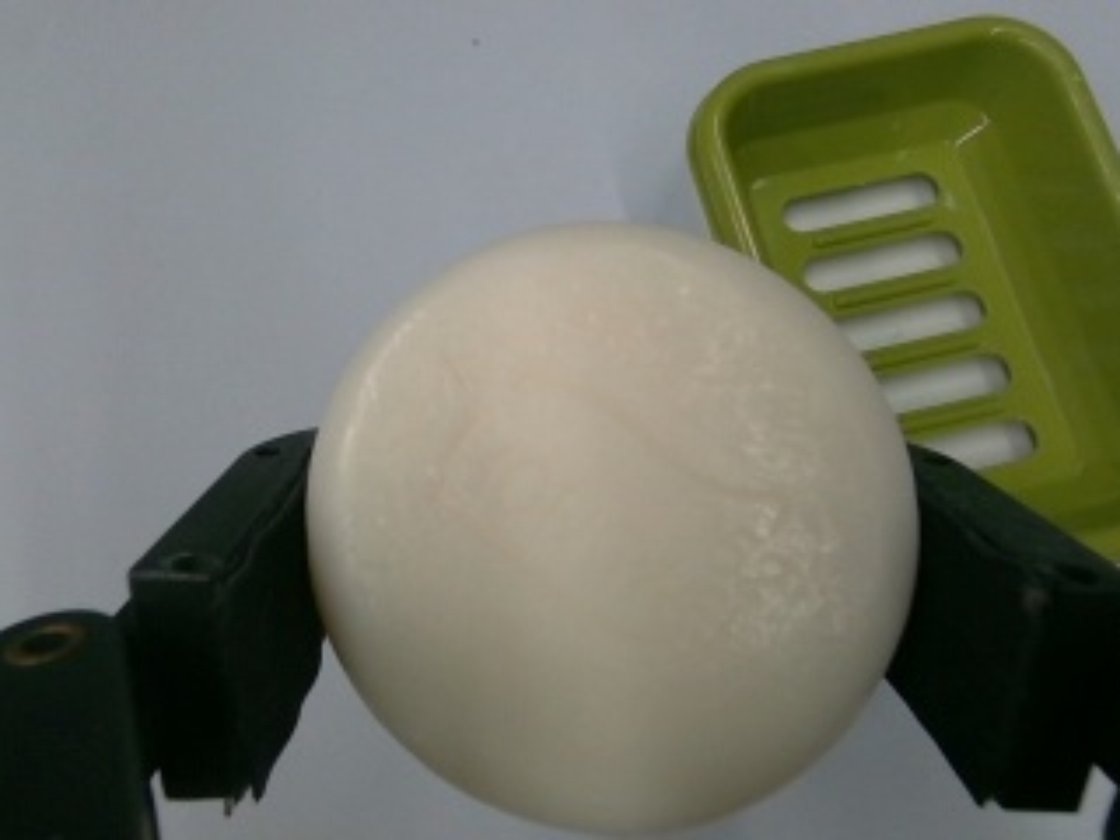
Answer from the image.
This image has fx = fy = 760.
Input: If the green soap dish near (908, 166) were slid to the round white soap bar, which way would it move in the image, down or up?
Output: Down.
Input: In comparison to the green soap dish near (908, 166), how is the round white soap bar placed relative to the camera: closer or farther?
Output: Closer.
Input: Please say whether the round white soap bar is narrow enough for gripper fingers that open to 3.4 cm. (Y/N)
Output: N.
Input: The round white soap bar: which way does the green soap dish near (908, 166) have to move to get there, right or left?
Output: Left.
